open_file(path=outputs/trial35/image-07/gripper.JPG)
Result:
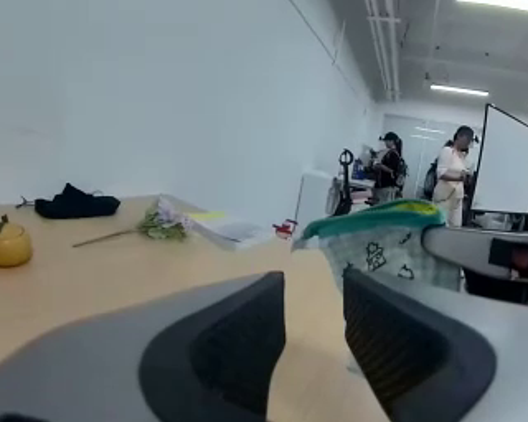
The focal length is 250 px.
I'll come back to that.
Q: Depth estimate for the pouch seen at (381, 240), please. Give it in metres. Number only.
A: 0.22
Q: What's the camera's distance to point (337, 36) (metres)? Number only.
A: 2.30
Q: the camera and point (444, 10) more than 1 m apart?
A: Yes
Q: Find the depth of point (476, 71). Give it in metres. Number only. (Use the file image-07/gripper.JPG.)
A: 3.45
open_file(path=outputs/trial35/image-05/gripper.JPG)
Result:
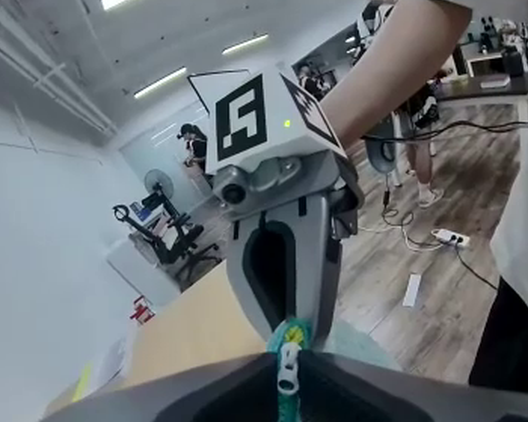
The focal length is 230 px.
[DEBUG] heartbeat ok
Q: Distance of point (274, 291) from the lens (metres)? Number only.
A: 0.15
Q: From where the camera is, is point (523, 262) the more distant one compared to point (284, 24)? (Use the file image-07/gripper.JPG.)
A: No
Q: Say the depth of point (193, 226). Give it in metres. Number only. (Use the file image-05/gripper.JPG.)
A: 2.57
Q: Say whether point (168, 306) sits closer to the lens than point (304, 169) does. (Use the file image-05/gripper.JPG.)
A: No
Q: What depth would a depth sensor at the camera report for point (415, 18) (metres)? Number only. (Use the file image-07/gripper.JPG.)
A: 2.89
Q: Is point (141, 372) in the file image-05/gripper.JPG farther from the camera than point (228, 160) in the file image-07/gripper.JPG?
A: No
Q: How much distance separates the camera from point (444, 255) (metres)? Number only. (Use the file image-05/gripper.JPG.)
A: 1.10
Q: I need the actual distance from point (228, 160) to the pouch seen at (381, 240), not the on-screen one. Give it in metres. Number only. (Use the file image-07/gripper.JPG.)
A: 1.31
